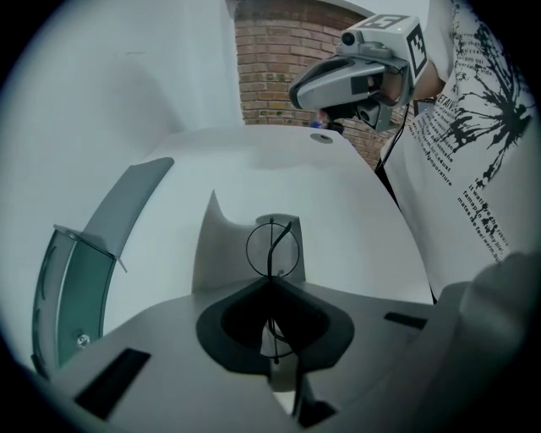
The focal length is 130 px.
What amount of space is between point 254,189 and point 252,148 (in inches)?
5.64

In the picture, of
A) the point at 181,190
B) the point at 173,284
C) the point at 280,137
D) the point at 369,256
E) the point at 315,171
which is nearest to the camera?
the point at 173,284

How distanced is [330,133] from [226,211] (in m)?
0.456

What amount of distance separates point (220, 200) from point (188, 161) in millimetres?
159

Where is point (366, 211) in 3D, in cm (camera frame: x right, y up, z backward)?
(16.1, 0.5, -18.7)

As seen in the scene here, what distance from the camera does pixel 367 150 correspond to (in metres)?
1.047

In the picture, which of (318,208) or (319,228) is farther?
(318,208)

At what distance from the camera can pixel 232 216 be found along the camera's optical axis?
172 mm

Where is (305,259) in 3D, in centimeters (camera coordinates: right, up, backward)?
(4.0, -5.3, -14.0)

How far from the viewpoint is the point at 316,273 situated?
5.16 inches

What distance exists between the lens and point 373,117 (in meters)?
0.131

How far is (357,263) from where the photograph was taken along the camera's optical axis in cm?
13.7

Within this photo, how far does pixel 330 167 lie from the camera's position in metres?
0.252

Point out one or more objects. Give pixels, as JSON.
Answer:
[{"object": "glasses", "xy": [273, 249]}]

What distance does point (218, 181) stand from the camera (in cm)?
21.2

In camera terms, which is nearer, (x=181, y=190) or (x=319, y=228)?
(x=319, y=228)

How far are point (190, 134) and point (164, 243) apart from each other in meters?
0.391

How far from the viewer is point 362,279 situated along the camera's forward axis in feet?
0.410
